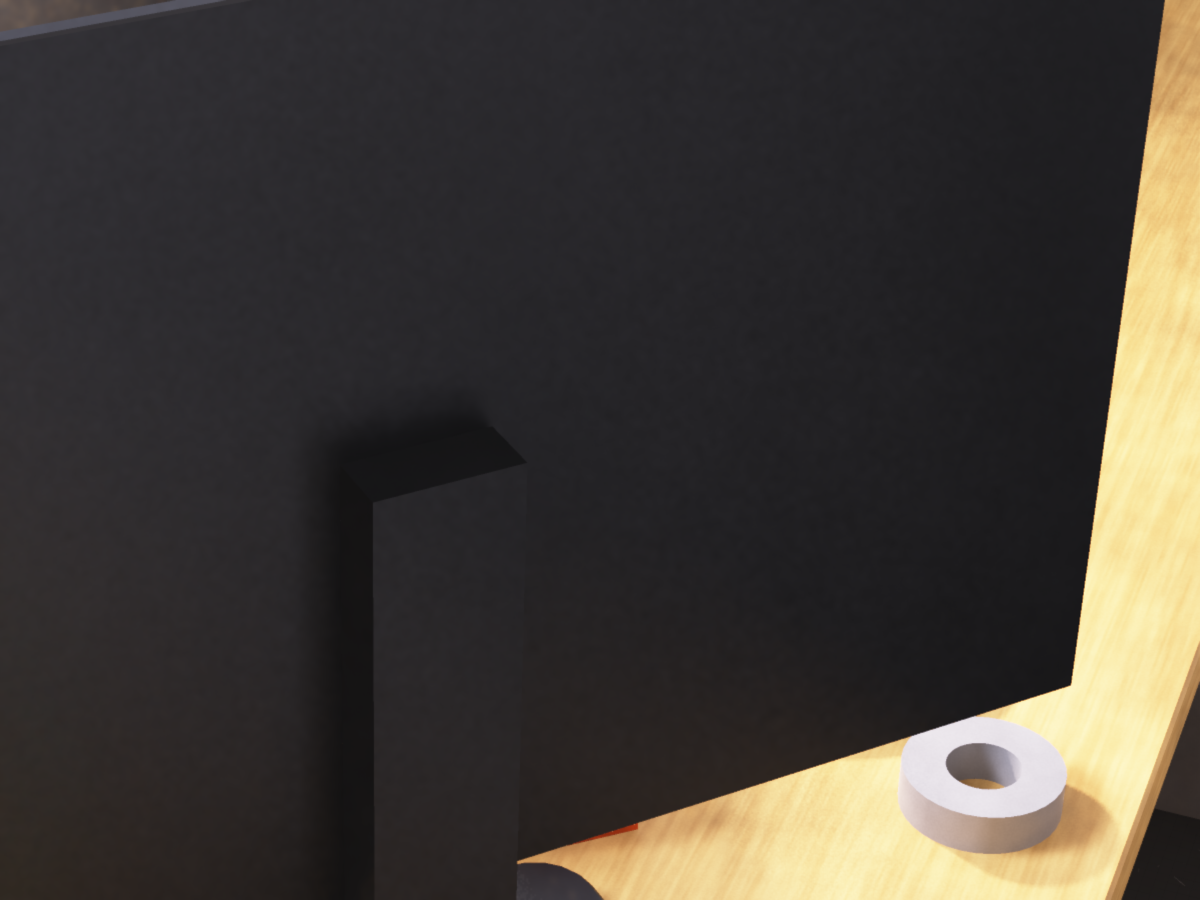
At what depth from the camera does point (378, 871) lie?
1.09 meters

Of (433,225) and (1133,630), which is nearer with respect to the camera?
(433,225)

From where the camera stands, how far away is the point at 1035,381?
1169 millimetres

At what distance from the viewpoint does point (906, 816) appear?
1333 mm

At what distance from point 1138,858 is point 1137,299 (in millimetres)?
764

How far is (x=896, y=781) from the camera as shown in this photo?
4.447ft

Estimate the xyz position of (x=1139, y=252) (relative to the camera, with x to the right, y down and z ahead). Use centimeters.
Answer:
(29.8, -10.9, 176.8)

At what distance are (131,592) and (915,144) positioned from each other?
30.3cm

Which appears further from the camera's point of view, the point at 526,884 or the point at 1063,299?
the point at 526,884

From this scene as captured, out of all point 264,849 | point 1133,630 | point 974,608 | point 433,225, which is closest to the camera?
point 433,225

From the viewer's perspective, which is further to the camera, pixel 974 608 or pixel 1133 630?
pixel 1133 630

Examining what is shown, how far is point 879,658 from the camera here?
3.938ft

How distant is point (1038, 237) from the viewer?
1.13 m

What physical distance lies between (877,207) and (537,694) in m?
0.21

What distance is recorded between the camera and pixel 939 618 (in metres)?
1.21

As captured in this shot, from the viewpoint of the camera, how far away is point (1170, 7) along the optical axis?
2.05 m

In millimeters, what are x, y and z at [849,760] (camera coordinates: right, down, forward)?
(106, 132, 1367)

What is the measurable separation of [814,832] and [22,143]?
0.54 m

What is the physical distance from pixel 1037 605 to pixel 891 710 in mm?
70

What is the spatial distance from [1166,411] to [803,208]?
0.59 m

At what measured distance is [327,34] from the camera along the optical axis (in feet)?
3.12

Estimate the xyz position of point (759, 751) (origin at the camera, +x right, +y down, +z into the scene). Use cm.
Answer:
(5.9, 11.2, 119.3)

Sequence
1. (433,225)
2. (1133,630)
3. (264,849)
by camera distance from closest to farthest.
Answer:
(433,225) < (264,849) < (1133,630)
